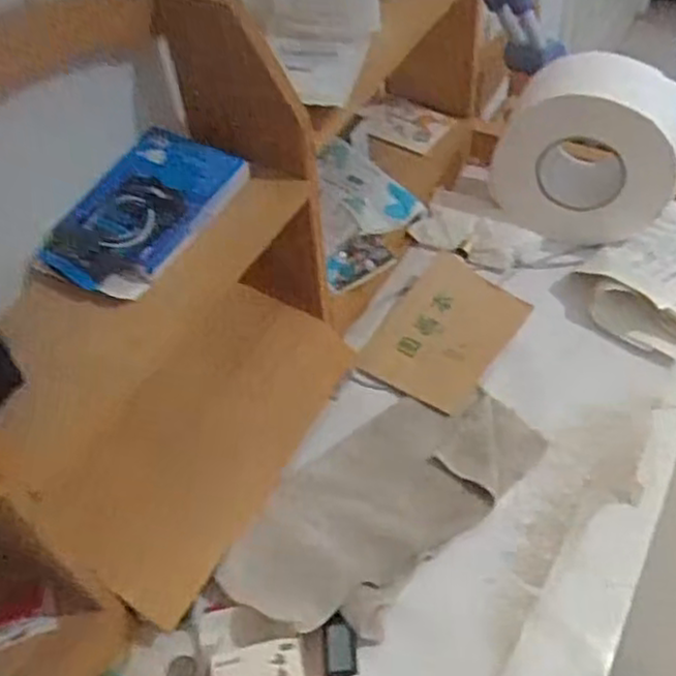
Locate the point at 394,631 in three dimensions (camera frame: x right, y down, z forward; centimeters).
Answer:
(4.8, 24.9, 64.8)

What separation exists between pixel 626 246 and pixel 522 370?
229 mm

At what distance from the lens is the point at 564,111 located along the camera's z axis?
0.826m

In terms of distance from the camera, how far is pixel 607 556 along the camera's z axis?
2.284 ft

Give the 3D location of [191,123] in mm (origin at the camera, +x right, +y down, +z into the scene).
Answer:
(-133, -195, 690)

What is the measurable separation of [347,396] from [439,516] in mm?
164

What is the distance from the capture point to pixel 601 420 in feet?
2.554

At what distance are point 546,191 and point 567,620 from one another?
487 millimetres

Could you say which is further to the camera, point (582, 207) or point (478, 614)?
point (582, 207)

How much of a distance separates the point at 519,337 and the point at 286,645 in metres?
0.419

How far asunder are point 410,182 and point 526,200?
0.184 meters

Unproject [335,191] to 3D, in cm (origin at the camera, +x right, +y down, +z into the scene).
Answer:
(-0.3, -15.8, 82.0)

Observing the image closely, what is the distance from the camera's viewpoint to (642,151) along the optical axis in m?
0.850

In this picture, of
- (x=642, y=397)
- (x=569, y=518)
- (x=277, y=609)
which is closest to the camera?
(x=277, y=609)

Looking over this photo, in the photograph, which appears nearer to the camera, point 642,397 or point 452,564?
point 452,564

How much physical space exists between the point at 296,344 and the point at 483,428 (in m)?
0.212

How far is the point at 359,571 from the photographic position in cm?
67.2

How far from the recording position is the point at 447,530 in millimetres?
708

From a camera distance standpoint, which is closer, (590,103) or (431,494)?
(431,494)

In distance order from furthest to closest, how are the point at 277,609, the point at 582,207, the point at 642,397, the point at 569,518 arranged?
the point at 582,207 → the point at 642,397 → the point at 569,518 → the point at 277,609

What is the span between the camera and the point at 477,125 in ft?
3.334

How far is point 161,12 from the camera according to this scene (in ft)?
1.947

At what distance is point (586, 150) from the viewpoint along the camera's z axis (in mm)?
862
